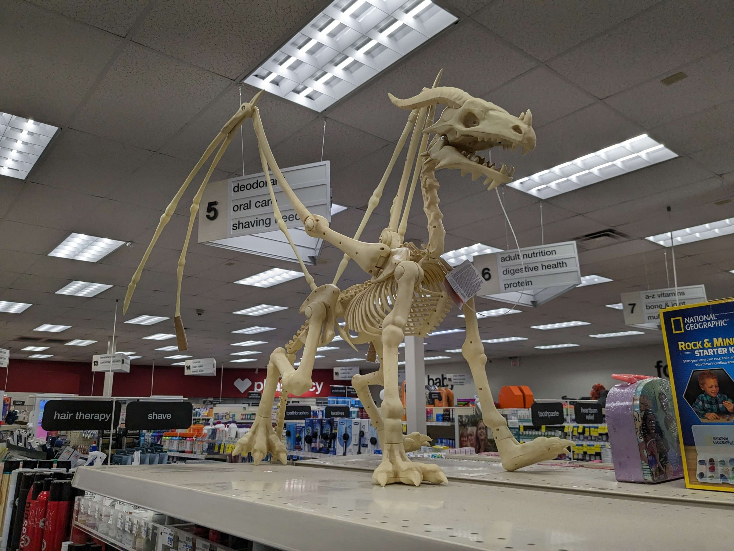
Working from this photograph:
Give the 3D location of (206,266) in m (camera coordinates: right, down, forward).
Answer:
(-2.26, -0.12, 7.26)

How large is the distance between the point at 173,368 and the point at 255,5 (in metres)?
19.6

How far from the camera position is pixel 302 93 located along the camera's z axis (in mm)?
3531

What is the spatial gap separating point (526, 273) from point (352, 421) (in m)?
2.21

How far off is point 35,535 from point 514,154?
4090 mm

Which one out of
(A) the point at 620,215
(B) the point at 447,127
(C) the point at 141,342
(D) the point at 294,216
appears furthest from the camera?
(C) the point at 141,342

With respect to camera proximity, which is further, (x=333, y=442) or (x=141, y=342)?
(x=141, y=342)

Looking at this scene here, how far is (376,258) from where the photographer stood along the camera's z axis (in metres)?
2.10

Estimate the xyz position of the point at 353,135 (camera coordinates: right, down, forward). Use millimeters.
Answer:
(-106, -1077, 3963)

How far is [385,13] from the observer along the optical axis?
110 inches

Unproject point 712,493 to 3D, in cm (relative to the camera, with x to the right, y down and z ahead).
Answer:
(85, 53, 126)

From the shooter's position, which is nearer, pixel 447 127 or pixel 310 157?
pixel 447 127

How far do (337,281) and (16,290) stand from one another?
8271 millimetres

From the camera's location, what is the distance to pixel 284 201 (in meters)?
3.12

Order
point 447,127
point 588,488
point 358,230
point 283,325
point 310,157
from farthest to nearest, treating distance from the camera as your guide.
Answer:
point 283,325, point 310,157, point 358,230, point 447,127, point 588,488

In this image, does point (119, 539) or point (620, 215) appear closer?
point (119, 539)

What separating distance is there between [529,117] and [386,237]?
73 centimetres

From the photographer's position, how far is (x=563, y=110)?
3.66 meters

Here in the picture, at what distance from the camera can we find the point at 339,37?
300 cm

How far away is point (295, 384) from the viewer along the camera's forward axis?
6.91 feet

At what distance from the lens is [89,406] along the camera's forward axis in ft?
9.86

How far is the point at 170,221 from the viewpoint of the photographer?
18.5ft

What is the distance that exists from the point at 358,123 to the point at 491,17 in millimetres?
1278
